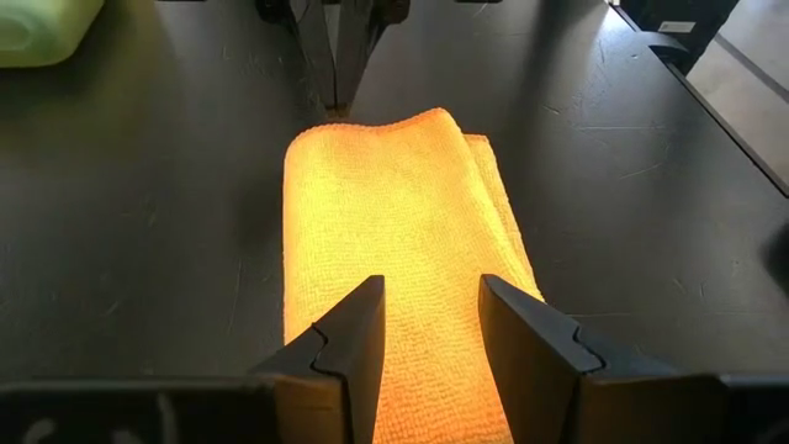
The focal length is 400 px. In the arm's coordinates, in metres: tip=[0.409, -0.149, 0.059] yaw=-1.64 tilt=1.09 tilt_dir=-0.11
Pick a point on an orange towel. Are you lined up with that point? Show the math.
Orange towel: pixel (398, 213)
Spot straight below the gripper: (422, 343)
Offset right in the picture: about -0.008 m
Offset up in the picture: about 0.055 m
Picture right, in the arm's axes = (cos(yaw), sin(yaw)) = (cos(-1.64), sin(-1.64)) = (-0.069, -0.998)
Picture up, in the arm's axes = (-sin(yaw), cos(yaw)) = (0.998, -0.069)
Move = offset right * picture right + offset up * picture up = -0.008 * (-0.069, -0.998) + 0.055 * (0.998, -0.069) = (0.055, 0.004) m
Target = tip + move = (0.409, -0.149) + (0.055, 0.004) = (0.464, -0.145) m
Length of the move = sqrt(0.055^2 + 0.004^2) = 0.055 m
Lined up (within 0.02 m)? 0.055 >= 0.02, so no
